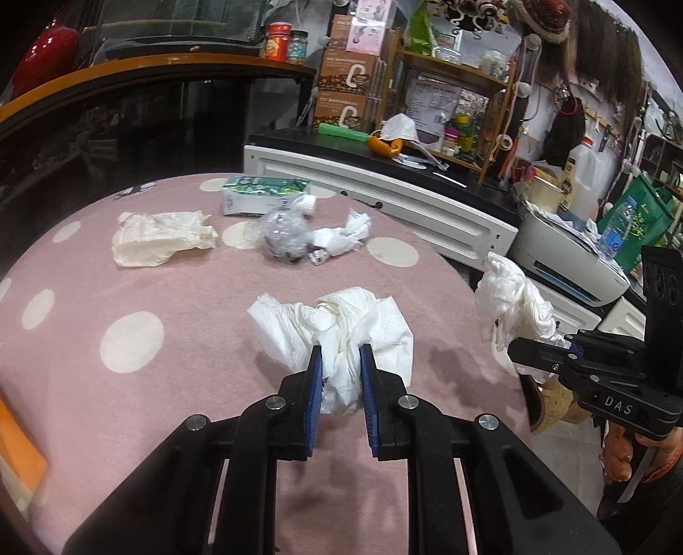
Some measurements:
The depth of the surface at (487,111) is 0.655 m.
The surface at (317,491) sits 0.125 m from the camera.
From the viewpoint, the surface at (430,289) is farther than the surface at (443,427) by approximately 0.230 m.
